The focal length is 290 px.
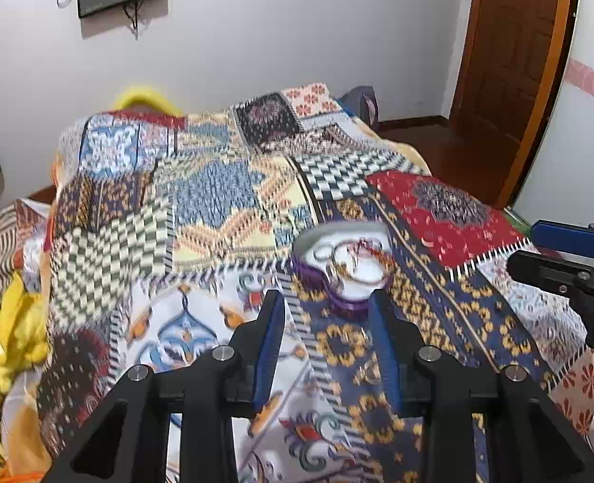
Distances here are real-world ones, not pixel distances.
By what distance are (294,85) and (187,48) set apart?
24.09 inches

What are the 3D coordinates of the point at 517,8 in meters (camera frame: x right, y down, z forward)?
(1.293, -1.411, 0.932)

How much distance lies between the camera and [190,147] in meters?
0.546

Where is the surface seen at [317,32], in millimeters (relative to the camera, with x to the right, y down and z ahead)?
(76, -1068, 1215)

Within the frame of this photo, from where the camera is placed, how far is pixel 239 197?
0.348 metres

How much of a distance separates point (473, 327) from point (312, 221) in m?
0.211

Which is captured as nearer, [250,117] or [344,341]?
[344,341]

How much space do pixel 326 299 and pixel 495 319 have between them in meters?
0.165

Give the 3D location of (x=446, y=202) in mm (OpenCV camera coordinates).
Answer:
(196, -51, 346)

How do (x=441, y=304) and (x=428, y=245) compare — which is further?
(x=428, y=245)

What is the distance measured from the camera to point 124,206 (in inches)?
16.66

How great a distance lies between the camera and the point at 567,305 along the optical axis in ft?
0.697

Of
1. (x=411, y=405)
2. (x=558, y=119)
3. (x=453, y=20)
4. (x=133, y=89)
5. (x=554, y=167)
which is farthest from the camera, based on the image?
(x=453, y=20)

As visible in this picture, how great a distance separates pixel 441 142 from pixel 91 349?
217.8cm

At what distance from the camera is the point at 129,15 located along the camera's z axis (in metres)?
0.813

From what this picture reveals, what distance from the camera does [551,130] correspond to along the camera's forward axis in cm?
75.2

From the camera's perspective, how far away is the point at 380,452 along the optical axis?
15.9 cm

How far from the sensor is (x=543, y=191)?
0.873 m

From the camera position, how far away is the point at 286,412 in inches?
6.92

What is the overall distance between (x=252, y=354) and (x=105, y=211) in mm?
469

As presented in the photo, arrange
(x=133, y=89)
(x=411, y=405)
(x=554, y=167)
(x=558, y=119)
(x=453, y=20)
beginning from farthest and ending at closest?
1. (x=453, y=20)
2. (x=133, y=89)
3. (x=554, y=167)
4. (x=558, y=119)
5. (x=411, y=405)

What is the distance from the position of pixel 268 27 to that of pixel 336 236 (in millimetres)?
1317
